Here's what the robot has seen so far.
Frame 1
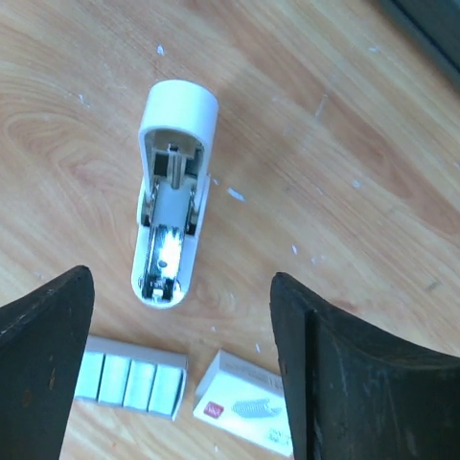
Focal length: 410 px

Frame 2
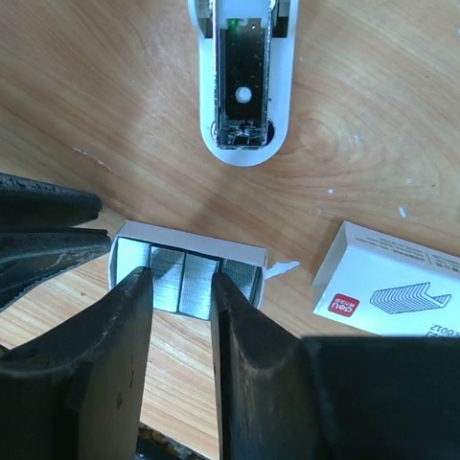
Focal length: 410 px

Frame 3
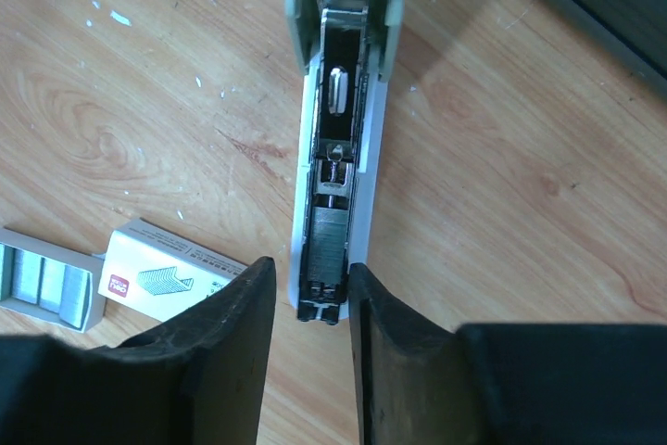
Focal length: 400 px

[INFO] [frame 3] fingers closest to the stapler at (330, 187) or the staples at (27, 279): The stapler.
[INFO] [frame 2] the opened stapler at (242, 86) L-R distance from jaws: 1.9 cm right.
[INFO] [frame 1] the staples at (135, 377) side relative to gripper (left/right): Left.
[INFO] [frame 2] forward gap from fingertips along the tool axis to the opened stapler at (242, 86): 2.5 cm.
